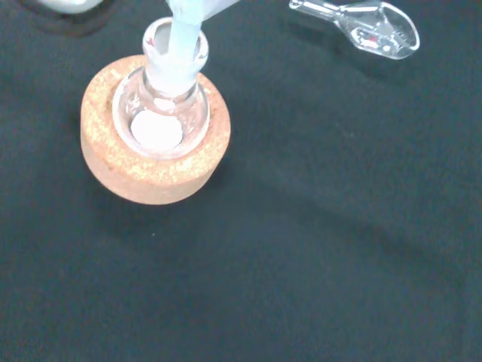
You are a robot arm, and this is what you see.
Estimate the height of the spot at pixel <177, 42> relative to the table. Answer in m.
~0.099 metres
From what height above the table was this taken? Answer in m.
~0.245 metres
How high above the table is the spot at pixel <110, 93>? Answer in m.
~0.036 metres
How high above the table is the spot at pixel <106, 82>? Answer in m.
~0.035 metres
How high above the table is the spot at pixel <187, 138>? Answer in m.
~0.035 metres
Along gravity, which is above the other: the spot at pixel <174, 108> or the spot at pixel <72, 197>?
the spot at pixel <174, 108>
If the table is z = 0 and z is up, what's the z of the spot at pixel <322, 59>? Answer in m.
~0.000 metres
